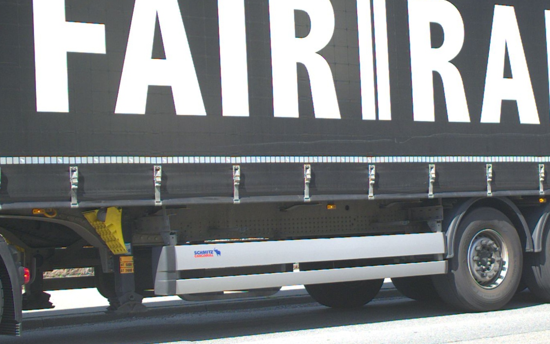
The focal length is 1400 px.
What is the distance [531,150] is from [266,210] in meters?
2.97

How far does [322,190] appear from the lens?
1236cm

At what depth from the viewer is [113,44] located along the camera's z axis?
11249mm

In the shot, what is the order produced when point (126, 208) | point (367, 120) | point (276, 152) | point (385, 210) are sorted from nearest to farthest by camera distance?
point (126, 208) → point (276, 152) → point (367, 120) → point (385, 210)

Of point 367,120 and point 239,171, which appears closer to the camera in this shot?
point 239,171

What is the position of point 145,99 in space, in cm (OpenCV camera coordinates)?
(-105, -58, 1137)

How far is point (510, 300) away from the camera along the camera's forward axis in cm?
1400

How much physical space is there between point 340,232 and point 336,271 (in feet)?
6.71

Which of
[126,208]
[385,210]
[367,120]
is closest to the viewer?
[126,208]

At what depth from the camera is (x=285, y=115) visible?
12.3 metres

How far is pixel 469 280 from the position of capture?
1366 cm

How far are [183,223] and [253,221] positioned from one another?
0.74 metres

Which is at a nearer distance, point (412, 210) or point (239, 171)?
point (239, 171)

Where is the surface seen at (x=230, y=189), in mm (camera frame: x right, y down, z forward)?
(-372, 149, 11683)

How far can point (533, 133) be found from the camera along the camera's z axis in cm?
1424

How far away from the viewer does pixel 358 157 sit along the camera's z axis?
41.9 ft

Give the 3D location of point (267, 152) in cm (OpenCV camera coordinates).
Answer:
(-7, -16, 1198)

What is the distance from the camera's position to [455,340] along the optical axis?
11.6 metres

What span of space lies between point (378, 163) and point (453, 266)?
1.38 metres

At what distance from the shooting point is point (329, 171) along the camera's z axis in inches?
499

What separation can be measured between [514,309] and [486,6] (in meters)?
3.11

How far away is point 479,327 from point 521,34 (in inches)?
130

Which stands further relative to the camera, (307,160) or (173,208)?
(307,160)
